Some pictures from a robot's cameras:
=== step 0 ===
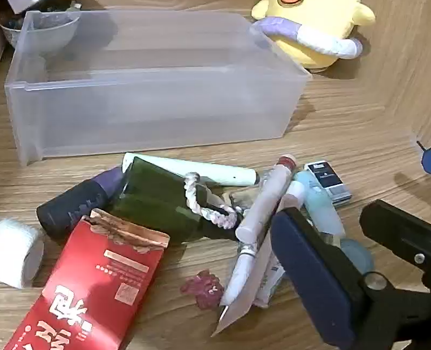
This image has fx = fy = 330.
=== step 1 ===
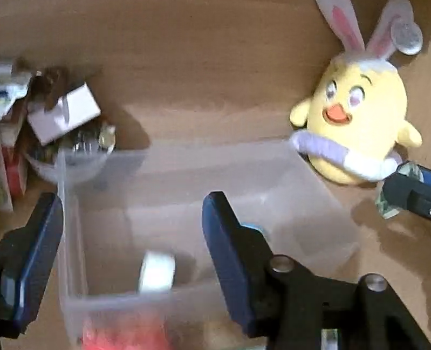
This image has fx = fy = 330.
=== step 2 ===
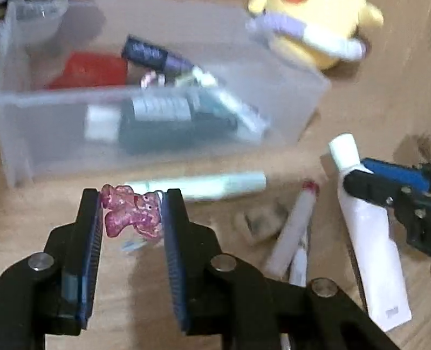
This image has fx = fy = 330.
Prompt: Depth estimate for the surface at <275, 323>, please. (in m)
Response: 0.064

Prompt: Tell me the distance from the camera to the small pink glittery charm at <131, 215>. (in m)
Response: 0.126

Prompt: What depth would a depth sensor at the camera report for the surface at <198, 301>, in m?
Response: 0.074

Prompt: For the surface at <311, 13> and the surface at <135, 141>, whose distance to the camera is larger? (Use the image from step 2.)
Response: surface at <311, 13>

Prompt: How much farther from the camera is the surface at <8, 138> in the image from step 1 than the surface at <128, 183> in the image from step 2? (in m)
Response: 0.043

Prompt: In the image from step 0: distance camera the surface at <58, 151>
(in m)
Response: 0.247

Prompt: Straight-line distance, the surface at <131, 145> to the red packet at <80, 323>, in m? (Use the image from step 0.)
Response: 0.158

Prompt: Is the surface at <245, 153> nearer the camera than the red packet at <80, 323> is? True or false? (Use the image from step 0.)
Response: False.

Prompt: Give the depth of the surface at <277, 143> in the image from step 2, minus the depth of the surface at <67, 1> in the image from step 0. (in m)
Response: -0.050

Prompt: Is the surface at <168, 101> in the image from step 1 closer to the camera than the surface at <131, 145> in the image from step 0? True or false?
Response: False.

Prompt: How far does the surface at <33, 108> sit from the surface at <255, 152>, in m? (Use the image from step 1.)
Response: 0.249

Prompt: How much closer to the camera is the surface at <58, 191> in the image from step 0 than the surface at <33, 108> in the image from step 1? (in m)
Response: 0.070

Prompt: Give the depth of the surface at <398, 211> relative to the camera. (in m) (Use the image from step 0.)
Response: 0.137

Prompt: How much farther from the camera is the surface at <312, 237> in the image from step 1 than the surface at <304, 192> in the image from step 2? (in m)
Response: 0.103

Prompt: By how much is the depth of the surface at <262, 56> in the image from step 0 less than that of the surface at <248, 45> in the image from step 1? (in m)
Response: 0.067

